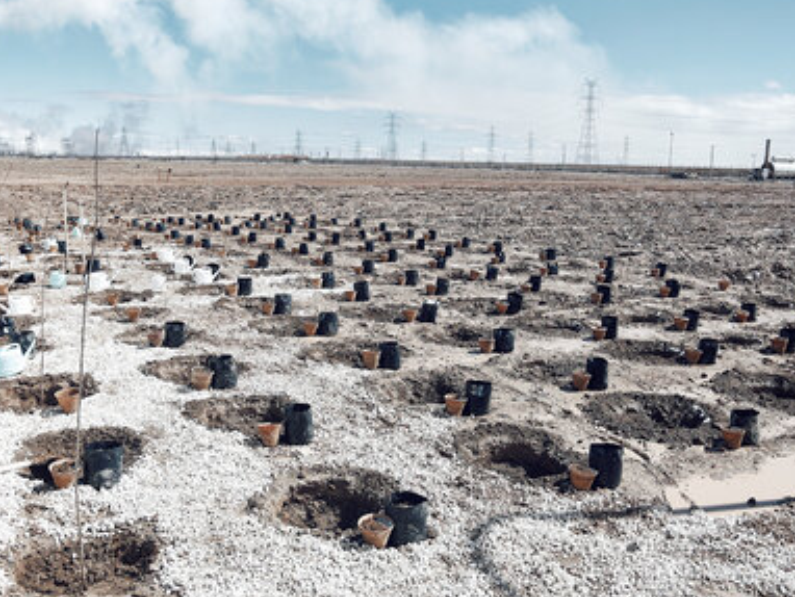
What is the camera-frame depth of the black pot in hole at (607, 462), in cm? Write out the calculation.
Edge pixels: (605, 441), (605, 489)
Physical size parallel to the image plane: about 38.4 cm
Apparent size = 489 - 441 = 48 px
Focal length: about 720 px
Depth = focal length * physical size / apparent size = 720 * 38.4 / 48 = 576.0 cm
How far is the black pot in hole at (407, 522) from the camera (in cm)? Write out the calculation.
Edge pixels: (406, 490), (406, 545)
Physical size parallel to the image plane: about 37.4 cm
Apparent size = 545 - 490 = 55 px
Depth = focal length * physical size / apparent size = 720 * 37.4 / 55 = 489.6 cm
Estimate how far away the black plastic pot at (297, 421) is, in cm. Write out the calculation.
Edge pixels: (297, 402), (297, 446)
Physical size parallel to the image plane: about 39.9 cm
Apparent size = 446 - 402 = 44 px
Depth = focal length * physical size / apparent size = 720 * 39.9 / 44 = 652.9 cm
